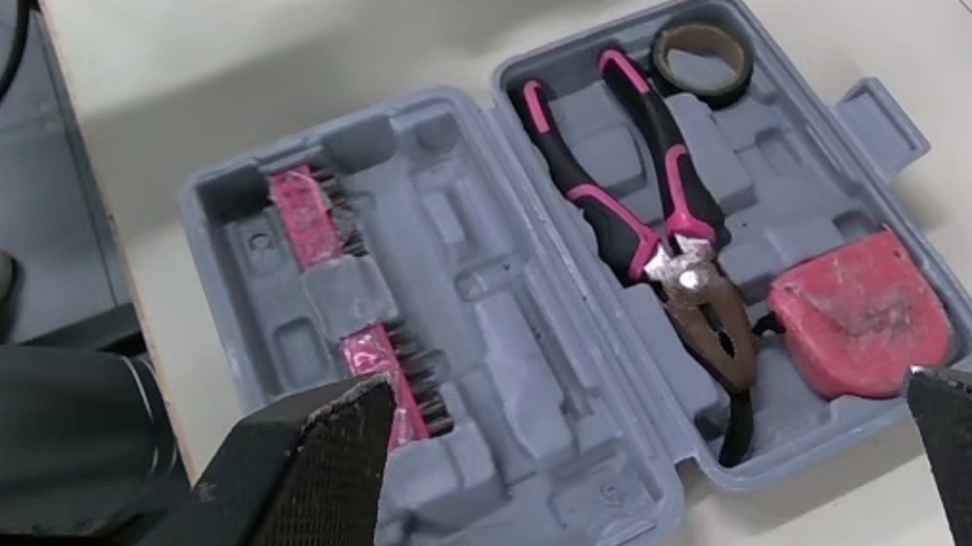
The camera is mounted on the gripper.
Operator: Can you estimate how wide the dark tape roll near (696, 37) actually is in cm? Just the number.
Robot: 4.5
